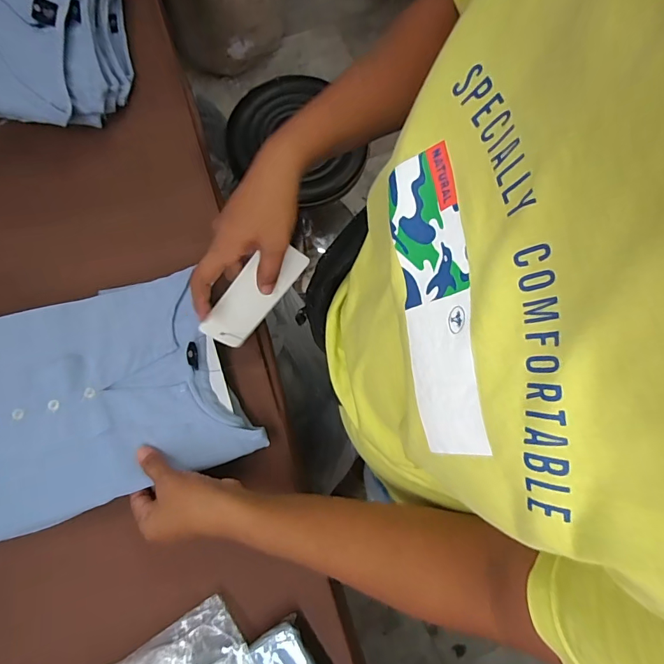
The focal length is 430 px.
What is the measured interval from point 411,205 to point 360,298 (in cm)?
12.1

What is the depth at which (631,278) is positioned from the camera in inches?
5.40

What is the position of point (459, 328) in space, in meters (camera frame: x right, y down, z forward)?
(0.059, -0.001, 0.197)

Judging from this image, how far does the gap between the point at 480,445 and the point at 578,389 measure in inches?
1.85

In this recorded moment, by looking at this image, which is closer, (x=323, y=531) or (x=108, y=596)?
(x=323, y=531)

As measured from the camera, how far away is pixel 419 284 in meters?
0.225

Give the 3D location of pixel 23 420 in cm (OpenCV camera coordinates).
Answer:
(-29.6, 8.6, 40.7)

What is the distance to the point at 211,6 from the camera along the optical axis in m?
1.302

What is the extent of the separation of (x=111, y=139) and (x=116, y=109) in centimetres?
4.1

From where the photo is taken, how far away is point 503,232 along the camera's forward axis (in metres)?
0.186

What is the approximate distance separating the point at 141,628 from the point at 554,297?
443mm

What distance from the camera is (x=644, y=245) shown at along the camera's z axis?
134 millimetres

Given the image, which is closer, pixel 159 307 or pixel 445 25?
pixel 445 25

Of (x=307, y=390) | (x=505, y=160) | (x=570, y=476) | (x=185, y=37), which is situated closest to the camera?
(x=570, y=476)

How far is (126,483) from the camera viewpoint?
0.399 m

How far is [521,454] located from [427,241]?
0.376 ft

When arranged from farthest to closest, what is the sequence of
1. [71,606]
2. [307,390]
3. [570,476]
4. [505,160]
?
[307,390]
[71,606]
[505,160]
[570,476]

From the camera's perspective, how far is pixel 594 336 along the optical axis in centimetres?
14.6

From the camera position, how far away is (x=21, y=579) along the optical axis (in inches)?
16.01

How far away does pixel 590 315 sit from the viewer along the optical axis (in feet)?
0.487

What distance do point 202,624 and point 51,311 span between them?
33.9 cm

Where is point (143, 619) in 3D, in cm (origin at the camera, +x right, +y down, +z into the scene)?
(-17.4, 26.7, 38.6)
